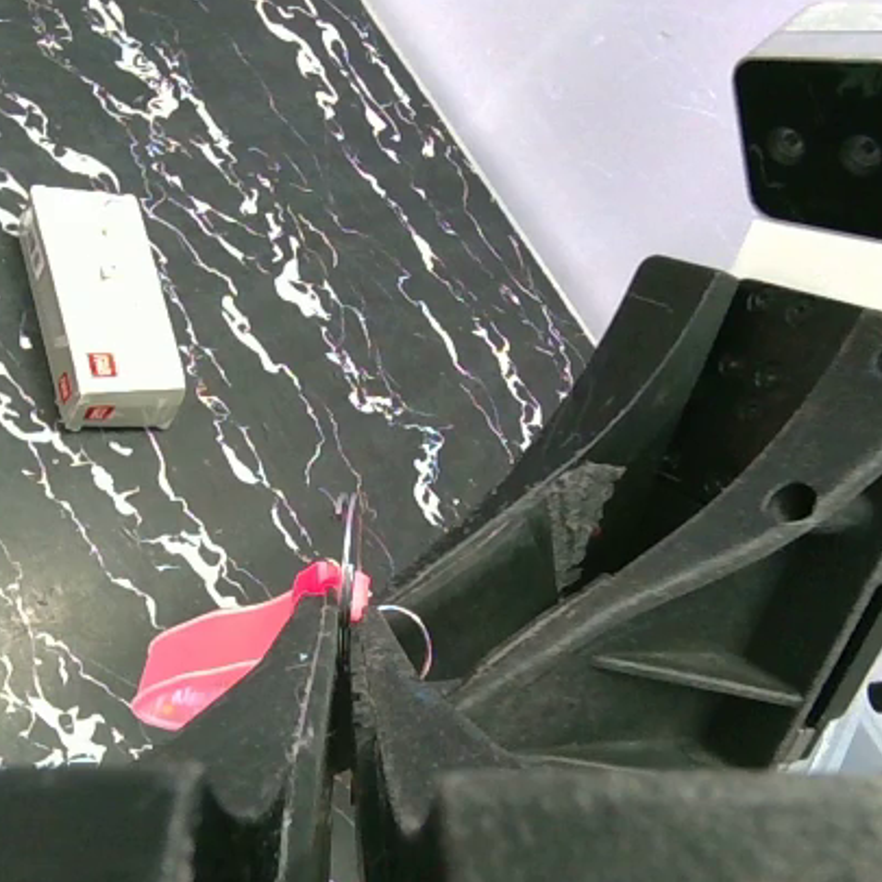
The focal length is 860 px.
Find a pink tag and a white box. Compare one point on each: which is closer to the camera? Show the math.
Pink tag: pixel (201, 658), depth ~ 20.8 cm
White box: pixel (94, 282), depth ~ 40.3 cm
Depths: 20.8 < 40.3
Closer to the camera: pink tag
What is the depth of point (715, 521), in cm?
15.9
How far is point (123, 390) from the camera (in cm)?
39.3
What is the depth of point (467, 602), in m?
0.179
